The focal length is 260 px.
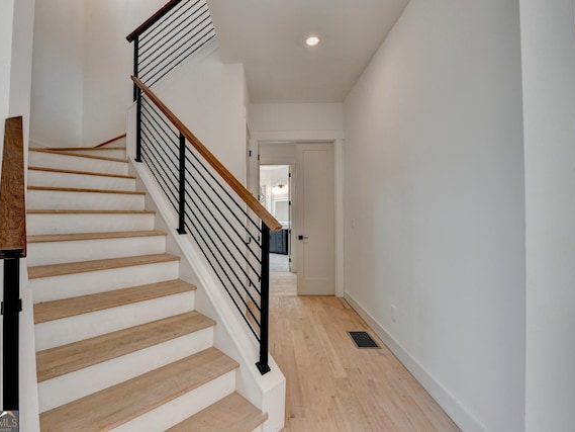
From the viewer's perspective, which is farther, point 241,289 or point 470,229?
point 241,289

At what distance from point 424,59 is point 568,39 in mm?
905

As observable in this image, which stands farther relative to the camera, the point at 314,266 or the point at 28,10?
the point at 314,266

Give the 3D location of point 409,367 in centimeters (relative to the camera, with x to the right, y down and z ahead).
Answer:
(91, 114, 196)

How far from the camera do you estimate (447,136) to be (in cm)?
159

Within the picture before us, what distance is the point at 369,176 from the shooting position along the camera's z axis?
2793 mm

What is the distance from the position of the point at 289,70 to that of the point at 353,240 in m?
2.14

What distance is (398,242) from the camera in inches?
85.6

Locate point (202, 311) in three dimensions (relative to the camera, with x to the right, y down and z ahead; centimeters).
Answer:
(-56, 63, 167)

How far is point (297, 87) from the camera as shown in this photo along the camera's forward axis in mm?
3240

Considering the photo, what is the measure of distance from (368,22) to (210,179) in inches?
78.9

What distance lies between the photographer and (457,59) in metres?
1.50

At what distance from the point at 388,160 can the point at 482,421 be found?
184 cm

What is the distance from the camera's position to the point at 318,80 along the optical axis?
3.09 metres

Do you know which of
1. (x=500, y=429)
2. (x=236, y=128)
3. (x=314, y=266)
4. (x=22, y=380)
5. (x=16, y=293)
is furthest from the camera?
(x=314, y=266)

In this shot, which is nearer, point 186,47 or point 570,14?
point 570,14

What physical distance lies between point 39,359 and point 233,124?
2334 mm

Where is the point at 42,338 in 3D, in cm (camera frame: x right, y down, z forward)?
(-115, 57, 116)

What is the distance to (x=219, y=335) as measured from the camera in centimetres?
155

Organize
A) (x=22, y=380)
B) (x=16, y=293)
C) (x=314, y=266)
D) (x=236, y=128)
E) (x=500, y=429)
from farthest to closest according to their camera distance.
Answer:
(x=314, y=266), (x=236, y=128), (x=500, y=429), (x=22, y=380), (x=16, y=293)

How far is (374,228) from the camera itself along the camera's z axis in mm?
2662

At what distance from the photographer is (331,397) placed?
1.67 meters

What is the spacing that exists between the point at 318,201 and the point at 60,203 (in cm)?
297
